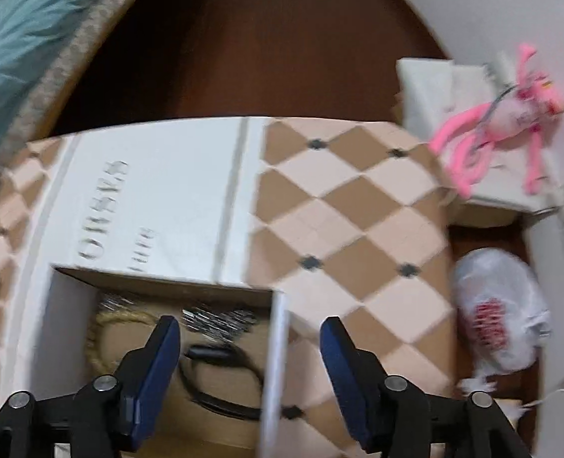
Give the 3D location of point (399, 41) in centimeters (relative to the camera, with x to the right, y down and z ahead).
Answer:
(51.5, -79.0, 107.0)

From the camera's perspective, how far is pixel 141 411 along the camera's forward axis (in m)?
0.065

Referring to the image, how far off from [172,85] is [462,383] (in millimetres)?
1280

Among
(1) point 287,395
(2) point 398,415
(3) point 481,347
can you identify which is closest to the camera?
(2) point 398,415

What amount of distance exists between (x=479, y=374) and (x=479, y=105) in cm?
63.8

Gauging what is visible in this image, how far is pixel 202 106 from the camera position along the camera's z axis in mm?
960

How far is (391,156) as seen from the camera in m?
0.287

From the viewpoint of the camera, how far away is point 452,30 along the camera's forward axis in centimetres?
81.2

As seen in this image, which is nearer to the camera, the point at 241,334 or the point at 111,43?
the point at 241,334

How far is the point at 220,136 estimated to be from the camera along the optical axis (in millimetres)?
306

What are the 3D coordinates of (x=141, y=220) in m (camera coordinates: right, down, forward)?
(-0.132, -0.009, 0.272)

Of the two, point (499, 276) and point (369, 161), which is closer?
point (369, 161)

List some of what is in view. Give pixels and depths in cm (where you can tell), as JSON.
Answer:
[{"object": "black band", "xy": [224, 377]}, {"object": "box", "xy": [274, 369], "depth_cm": 15.3}, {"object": "white plastic bag", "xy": [499, 309], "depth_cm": 47.4}]

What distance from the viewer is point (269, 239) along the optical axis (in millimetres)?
258

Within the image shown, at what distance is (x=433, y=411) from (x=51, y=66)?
731 millimetres

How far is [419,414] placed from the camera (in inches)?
2.45

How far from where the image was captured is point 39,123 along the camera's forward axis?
42.7 centimetres

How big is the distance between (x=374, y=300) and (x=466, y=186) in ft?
1.239
